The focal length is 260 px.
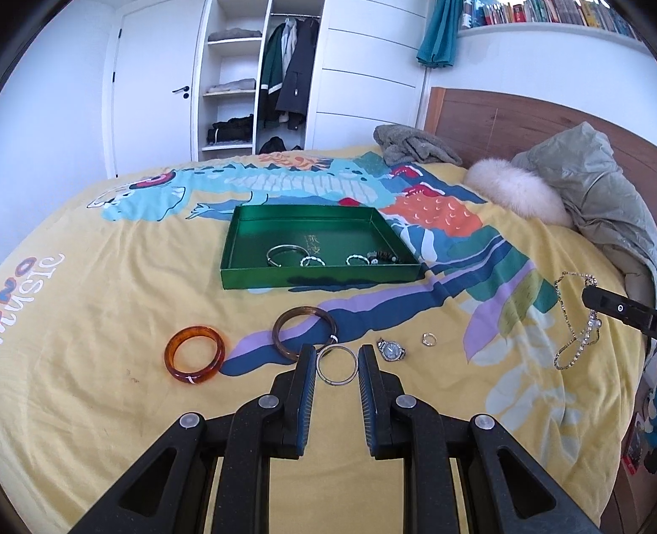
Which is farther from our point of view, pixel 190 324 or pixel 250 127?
pixel 250 127

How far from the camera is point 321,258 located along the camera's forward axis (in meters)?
0.430

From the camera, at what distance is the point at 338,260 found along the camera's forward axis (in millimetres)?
434

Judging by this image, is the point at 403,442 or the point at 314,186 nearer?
the point at 403,442

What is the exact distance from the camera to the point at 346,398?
0.238 meters

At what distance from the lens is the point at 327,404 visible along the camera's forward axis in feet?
0.758

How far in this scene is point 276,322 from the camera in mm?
301

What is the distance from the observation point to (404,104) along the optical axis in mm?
1451

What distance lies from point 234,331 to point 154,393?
0.405 ft

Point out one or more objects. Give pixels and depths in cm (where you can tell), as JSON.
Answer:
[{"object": "thin silver ring", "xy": [336, 366]}, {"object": "small watch", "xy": [391, 349], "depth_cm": 29.3}, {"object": "grey towel", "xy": [415, 145], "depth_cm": 85.6}, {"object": "green tray", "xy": [318, 279], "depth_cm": 37.0}, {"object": "orange bangle", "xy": [194, 355]}, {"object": "grey-green jacket", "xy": [601, 186]}]

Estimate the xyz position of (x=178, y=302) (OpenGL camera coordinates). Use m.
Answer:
(-0.205, -0.046, -0.312)

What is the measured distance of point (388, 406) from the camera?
76 mm

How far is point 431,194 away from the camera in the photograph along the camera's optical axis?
675 millimetres

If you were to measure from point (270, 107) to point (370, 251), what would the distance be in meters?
1.450

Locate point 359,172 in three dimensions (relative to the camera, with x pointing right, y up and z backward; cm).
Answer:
(11.5, 35.4, -92.7)

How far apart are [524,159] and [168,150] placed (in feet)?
7.884

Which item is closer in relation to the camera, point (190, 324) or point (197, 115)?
point (190, 324)

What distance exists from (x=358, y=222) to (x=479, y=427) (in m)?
0.523
